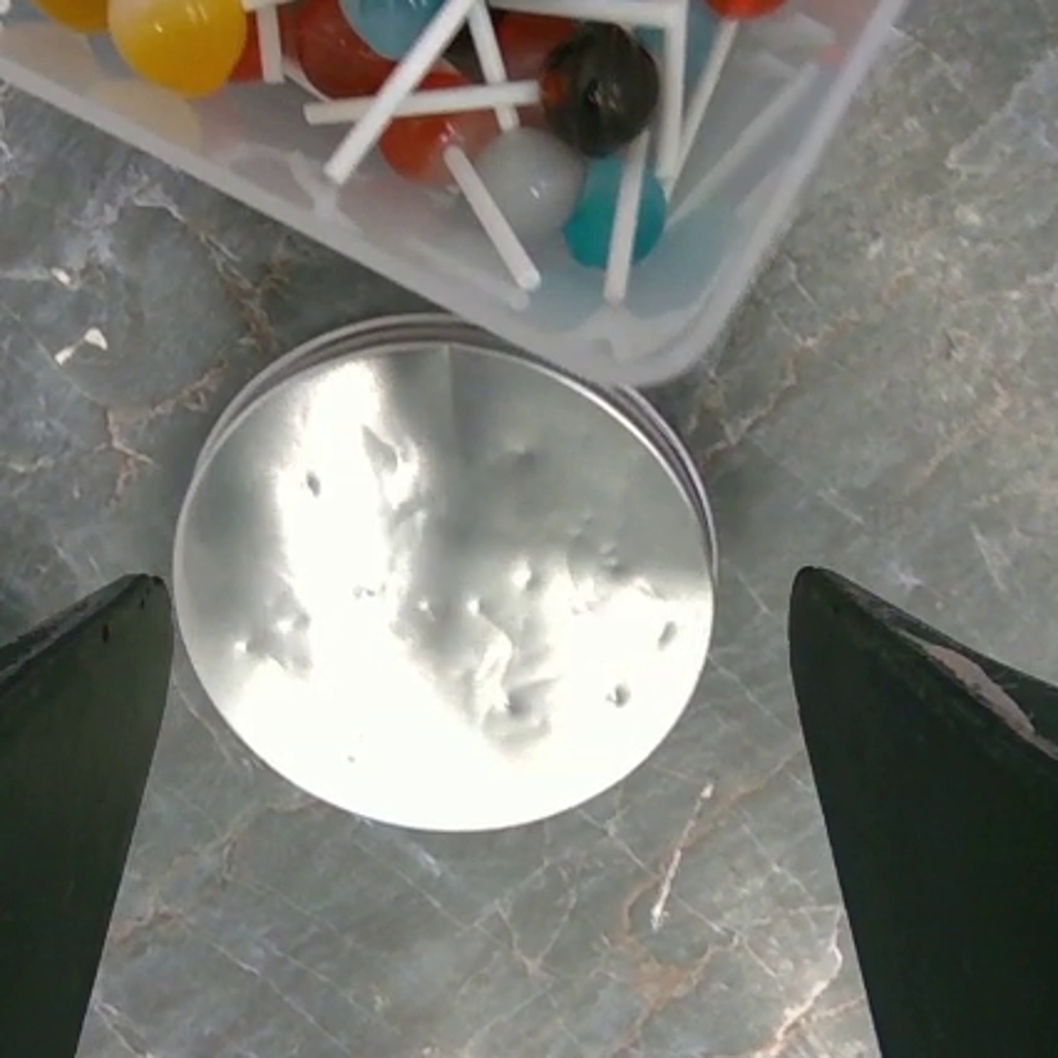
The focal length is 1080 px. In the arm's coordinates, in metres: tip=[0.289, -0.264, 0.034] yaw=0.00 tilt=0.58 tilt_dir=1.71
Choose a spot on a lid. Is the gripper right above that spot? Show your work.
Lid: pixel (445, 547)
Going straight down, the gripper lands at: (478, 583)
Error right in the image ≈ -0.004 m
Error up in the image ≈ 0.005 m
Image right, in the arm's axes = (cos(yaw), sin(yaw)) = (cos(0.00), sin(0.00)) = (1.000, 0.000)
Image up, in the arm's axes = (-sin(yaw), cos(yaw)) = (0.000, 1.000)
Move = error right × image right + error up × image up = -0.004 × (1.000, 0.000) + 0.005 × (0.000, 1.000) = (-0.004, 0.005) m
Target = tip + move = (0.289, -0.264) + (-0.004, 0.005) = (0.285, -0.259) m
Distance to move = √((-0.004)² + 0.005²) = 0.006 m
Lined up (within 0.02 m)? 0.006 < 0.02, so yes
